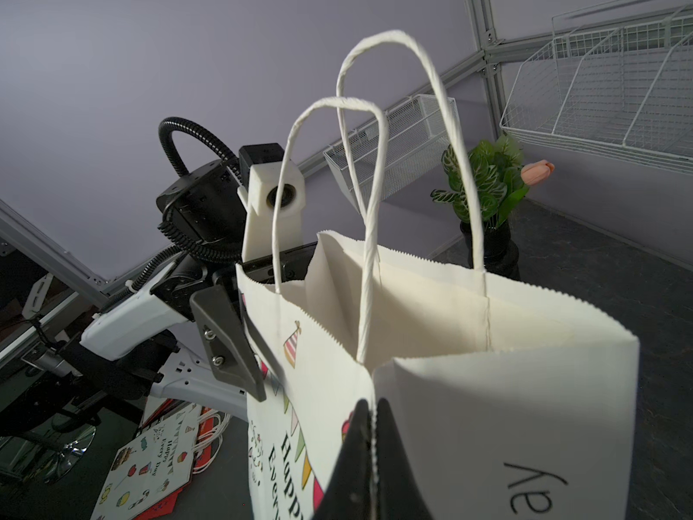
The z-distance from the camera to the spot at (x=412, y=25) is 60.8 centimetres.
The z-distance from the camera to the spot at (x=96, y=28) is 50.5 centimetres.
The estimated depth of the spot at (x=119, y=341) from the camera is 38.8 centimetres.
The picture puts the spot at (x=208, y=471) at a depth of 69.7 centimetres.
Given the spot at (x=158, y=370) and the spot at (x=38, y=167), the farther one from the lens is the spot at (x=38, y=167).
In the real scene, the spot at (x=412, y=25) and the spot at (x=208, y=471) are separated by 102.8 centimetres, point to point.
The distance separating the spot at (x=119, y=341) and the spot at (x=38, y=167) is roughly 41.5 centimetres.
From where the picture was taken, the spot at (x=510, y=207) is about 50.2 centimetres away.
